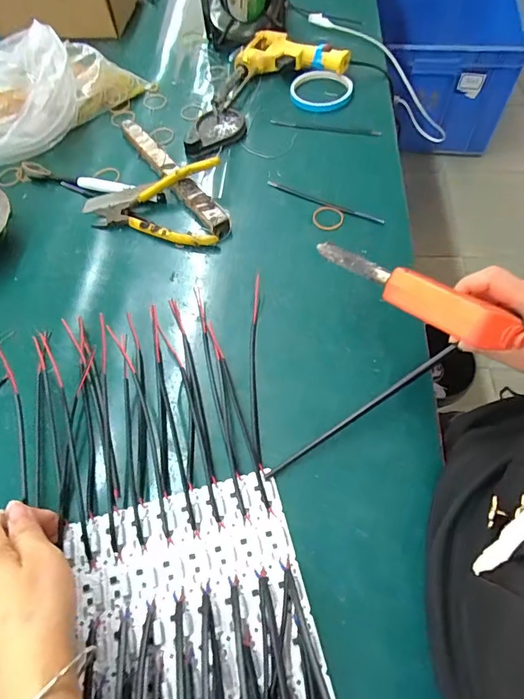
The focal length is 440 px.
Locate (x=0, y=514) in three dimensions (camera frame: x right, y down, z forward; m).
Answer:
(-0.177, 0.112, 0.297)

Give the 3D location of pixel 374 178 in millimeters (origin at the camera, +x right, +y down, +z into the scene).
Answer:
(131, -199, 510)

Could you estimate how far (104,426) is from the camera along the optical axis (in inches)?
15.13

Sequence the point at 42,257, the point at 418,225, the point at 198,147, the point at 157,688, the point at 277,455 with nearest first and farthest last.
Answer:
the point at 157,688 < the point at 277,455 < the point at 42,257 < the point at 198,147 < the point at 418,225

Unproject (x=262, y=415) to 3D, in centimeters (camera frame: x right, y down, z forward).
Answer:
(0.1, 5.8, 38.4)

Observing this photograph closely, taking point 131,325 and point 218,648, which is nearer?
point 218,648

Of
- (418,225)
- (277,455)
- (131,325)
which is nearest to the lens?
(277,455)

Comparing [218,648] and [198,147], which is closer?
[218,648]

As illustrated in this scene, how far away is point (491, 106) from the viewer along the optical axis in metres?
1.443

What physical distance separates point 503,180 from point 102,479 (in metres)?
1.659

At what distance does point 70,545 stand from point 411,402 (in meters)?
0.296

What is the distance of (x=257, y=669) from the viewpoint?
0.288 meters

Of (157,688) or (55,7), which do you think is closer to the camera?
(157,688)

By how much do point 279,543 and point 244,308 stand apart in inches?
8.44

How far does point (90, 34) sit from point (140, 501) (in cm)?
70.5

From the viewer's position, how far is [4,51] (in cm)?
52.3

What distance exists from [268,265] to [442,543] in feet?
0.981

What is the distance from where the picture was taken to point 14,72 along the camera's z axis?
528 mm

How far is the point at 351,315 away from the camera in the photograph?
422 millimetres

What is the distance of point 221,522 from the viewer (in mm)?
337

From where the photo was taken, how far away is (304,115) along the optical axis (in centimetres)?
57.1

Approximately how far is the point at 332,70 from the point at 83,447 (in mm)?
570

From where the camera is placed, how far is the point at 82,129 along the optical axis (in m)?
0.585
